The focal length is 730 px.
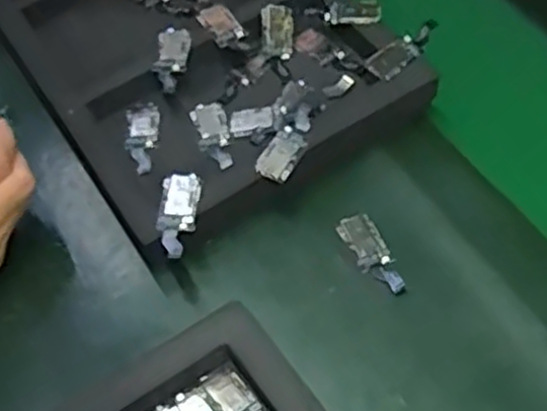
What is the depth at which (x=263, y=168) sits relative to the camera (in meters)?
0.445

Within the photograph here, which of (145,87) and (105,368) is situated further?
(145,87)

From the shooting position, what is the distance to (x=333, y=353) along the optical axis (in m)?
0.406

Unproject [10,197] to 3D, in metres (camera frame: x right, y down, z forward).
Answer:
(-0.151, -0.004, 0.420)

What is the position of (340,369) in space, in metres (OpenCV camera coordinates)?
(0.038, 0.091, 0.402)

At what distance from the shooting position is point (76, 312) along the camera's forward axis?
43.3cm

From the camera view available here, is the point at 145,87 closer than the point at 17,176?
No

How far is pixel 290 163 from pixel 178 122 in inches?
3.79

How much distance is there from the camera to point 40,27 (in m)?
0.553

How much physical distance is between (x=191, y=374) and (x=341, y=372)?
83 mm

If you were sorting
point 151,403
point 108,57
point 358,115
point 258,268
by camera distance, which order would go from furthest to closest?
point 108,57
point 358,115
point 258,268
point 151,403

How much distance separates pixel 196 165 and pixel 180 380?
153mm

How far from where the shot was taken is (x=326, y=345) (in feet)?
1.338

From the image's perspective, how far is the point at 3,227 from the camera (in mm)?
423

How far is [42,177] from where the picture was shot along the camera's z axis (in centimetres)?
49.0

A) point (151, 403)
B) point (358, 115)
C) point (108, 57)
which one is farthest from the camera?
point (108, 57)

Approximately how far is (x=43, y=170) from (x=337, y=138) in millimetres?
200

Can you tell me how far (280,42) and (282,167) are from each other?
0.127 meters

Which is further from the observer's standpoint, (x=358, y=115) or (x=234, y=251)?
(x=358, y=115)

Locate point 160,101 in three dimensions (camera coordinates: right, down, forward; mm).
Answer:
(-78, -71, 505)

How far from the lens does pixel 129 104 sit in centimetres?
50.4

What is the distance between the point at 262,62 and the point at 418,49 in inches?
4.31

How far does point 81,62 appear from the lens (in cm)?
52.7
